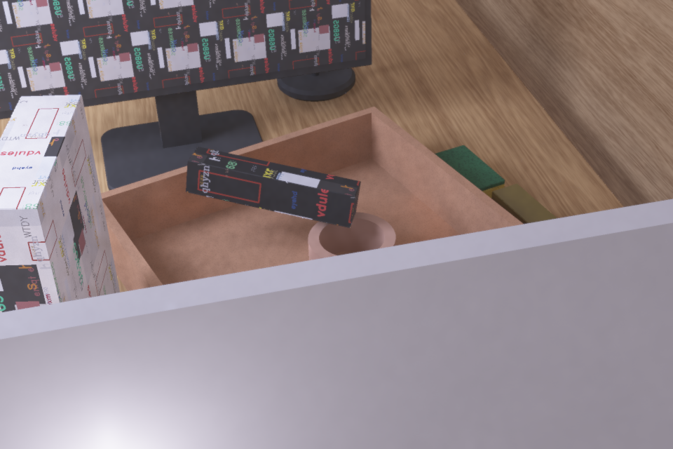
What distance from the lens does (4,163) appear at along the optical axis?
893mm

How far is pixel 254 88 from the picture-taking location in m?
1.617

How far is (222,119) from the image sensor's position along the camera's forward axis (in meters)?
1.523

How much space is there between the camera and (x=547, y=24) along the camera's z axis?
1.662 metres

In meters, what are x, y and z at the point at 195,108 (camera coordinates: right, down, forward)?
(-0.192, -0.159, 1.441)

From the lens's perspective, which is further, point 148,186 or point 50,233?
point 148,186

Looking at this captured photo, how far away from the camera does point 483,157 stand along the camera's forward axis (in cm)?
143.8

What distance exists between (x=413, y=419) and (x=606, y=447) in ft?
0.452

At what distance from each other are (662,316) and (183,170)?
2.637ft

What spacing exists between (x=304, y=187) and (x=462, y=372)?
25.43 inches

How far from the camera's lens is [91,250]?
1010mm

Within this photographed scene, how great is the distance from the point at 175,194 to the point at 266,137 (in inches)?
9.35

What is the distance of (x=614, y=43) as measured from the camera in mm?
1447

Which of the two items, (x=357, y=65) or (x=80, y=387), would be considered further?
(x=357, y=65)

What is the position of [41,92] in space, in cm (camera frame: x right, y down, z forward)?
(-38.1, -17.0, 136.1)

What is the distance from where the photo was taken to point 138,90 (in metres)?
1.393

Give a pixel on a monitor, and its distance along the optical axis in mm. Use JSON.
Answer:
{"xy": [172, 64], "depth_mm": 1384}

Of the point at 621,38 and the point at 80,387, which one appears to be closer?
the point at 80,387
